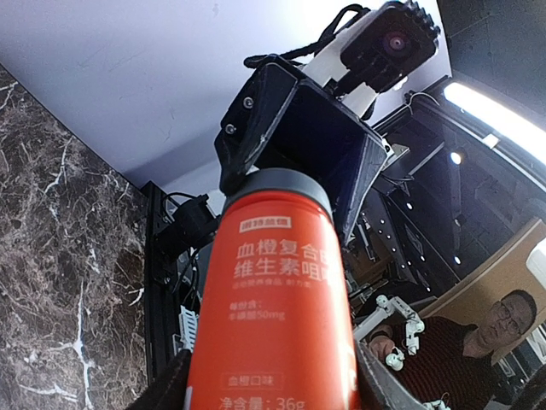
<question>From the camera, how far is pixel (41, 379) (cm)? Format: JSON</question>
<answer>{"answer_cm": 20.6}</answer>
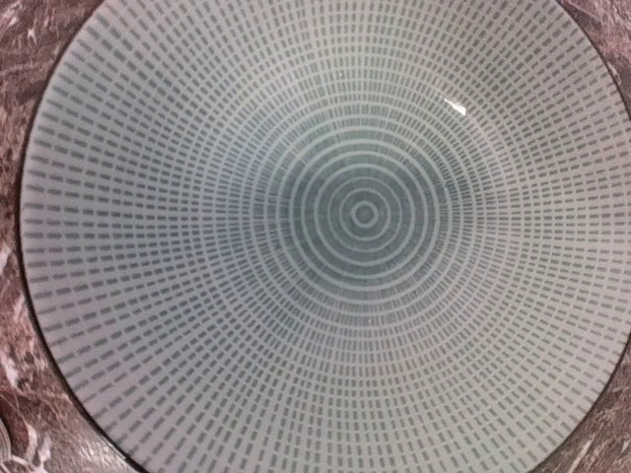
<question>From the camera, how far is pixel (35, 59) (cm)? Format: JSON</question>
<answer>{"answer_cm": 9.5}</answer>
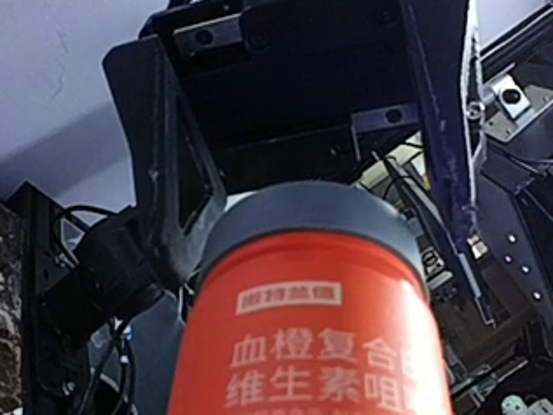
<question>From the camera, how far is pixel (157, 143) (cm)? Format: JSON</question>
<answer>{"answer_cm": 15.8}</answer>
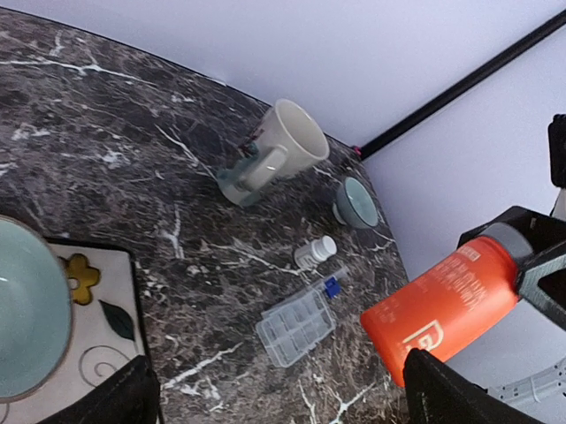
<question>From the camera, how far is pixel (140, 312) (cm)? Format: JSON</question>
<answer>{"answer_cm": 24.2}</answer>
